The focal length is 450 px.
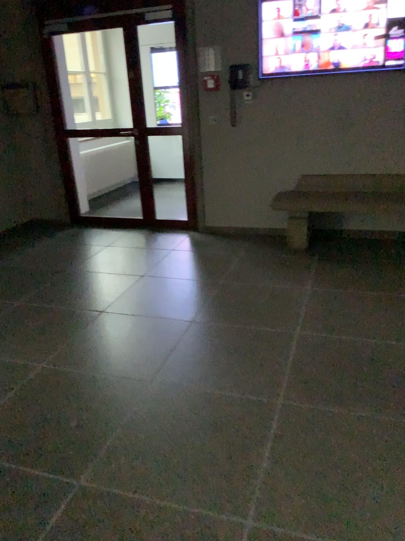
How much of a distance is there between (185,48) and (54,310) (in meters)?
2.81

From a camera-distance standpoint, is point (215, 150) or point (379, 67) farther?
point (215, 150)

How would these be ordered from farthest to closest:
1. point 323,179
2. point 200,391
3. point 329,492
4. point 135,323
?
point 323,179 → point 135,323 → point 200,391 → point 329,492

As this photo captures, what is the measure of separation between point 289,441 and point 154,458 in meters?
0.58

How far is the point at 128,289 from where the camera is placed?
3549mm

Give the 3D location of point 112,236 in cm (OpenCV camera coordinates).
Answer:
(-98, -30, 488)

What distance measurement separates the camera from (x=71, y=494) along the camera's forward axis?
173 cm

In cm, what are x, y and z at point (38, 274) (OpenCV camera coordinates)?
(-145, 9, 396)

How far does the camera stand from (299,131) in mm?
4207

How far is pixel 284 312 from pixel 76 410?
1484mm

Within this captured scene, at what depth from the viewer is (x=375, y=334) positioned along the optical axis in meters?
2.66

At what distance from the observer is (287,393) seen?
2.22m

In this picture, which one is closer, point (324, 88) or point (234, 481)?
point (234, 481)

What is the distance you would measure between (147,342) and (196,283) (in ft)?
3.03

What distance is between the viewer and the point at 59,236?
16.4 ft

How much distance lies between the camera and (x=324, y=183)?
4230 mm

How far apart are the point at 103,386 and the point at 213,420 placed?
25.7 inches

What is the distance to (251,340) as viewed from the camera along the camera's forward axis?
272 centimetres

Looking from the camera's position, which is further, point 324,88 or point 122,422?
point 324,88

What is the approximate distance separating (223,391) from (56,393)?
871mm

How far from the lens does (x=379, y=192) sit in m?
3.94

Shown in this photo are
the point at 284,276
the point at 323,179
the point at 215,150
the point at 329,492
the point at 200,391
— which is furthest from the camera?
the point at 215,150

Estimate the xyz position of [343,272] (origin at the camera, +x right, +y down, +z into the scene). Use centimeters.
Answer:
(113, 6, 357)
